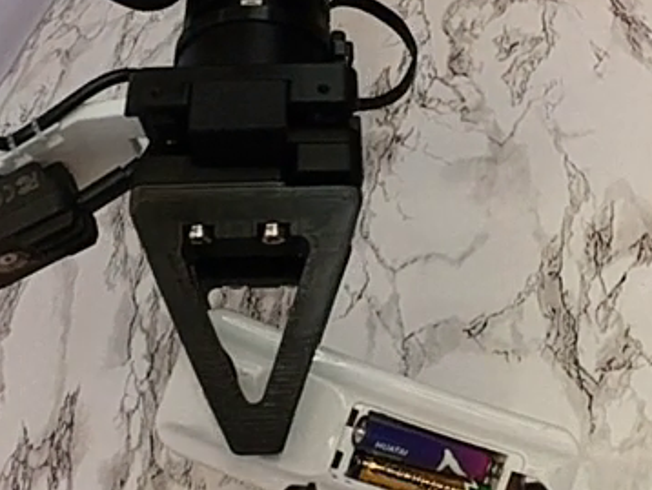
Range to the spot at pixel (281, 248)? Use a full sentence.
The distance between the camera and the spot at pixel (281, 248) comes out to 18.0 centimetres.
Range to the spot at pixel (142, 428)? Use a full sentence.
The distance between the camera and the spot at pixel (142, 428) comes out to 35.4 centimetres.
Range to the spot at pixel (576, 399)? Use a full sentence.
The distance between the camera and the spot at pixel (576, 399) comes out to 26.9 centimetres.
